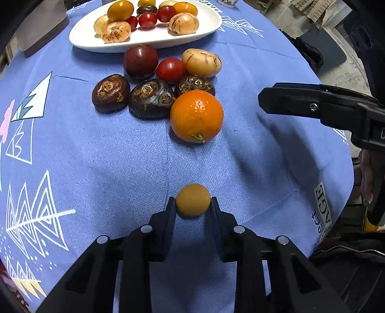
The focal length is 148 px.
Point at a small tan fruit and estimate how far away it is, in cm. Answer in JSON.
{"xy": [192, 200], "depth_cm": 10.9}
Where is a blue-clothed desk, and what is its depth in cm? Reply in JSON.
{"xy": [96, 154], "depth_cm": 11.9}
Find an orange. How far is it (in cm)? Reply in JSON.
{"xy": [196, 116], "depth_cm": 10.6}
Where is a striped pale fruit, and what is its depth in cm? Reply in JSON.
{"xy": [201, 62], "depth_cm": 12.6}
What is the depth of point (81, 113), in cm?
12.0
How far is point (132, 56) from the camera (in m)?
0.109
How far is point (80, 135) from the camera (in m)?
0.118
